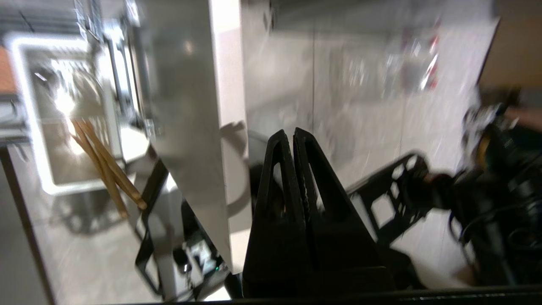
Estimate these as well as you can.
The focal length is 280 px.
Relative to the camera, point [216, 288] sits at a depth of 45.9 cm.
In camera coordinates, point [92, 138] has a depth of 30.3 cm.
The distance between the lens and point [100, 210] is 87.3 cm.
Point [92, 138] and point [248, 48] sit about 76.3 cm from each other.
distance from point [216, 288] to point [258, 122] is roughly 67.6 cm
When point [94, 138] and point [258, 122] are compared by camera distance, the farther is point [258, 122].
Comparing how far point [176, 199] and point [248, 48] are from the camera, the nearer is point [176, 199].
